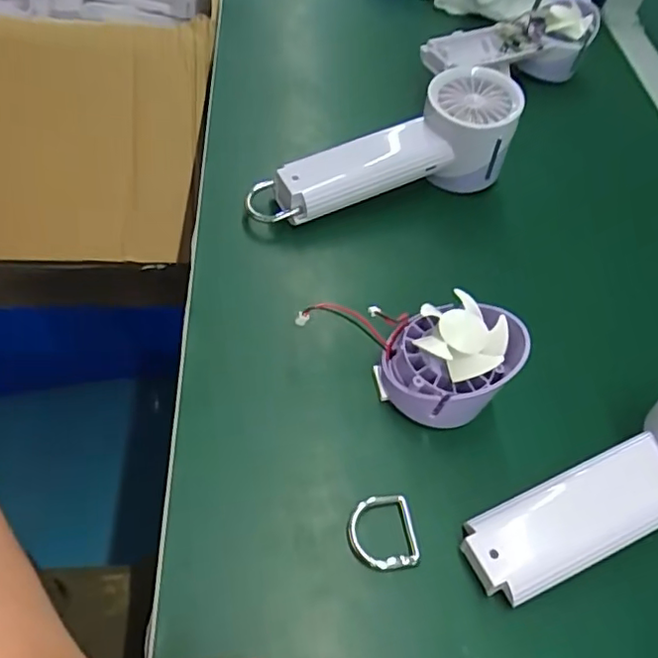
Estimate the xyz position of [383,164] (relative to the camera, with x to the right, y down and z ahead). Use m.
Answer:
(0.036, -0.109, 0.389)

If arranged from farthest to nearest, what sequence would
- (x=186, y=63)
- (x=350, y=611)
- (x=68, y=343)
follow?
(x=68, y=343), (x=186, y=63), (x=350, y=611)

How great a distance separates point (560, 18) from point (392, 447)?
418 mm

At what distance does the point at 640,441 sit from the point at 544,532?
75mm

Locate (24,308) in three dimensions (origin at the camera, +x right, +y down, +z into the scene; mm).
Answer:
(-420, -28, 813)

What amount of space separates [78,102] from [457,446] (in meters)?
0.435

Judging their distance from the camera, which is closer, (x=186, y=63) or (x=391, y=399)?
(x=391, y=399)

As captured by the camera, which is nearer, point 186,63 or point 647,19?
point 186,63

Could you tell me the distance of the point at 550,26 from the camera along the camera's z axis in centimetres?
50.8

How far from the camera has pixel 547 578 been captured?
0.264m

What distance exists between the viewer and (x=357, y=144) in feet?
1.302

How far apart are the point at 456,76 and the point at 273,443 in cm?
27.7

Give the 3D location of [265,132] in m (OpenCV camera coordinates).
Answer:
(-0.064, -0.198, 0.593)

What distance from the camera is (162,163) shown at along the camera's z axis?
0.587 m

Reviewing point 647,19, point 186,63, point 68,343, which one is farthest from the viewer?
point 68,343

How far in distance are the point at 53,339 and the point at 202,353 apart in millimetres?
584

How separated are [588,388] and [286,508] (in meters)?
0.320

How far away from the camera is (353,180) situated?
0.386 metres

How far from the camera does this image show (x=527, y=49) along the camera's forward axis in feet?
1.608

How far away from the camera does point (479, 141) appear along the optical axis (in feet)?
1.270

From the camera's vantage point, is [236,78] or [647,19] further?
[647,19]

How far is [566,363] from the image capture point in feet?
1.611

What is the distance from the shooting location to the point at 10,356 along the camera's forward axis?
82.6cm
